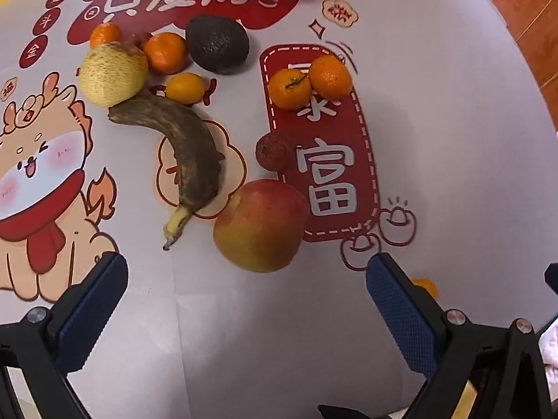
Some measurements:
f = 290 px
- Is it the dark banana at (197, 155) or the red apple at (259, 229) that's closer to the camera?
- Going with the red apple.
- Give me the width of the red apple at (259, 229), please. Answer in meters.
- About 0.06 meters, judging by the image.
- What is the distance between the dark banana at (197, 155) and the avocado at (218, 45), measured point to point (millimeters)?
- Roughly 101 millimeters in a straight line.
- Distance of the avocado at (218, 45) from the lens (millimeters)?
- It's roughly 234 millimeters from the lens.
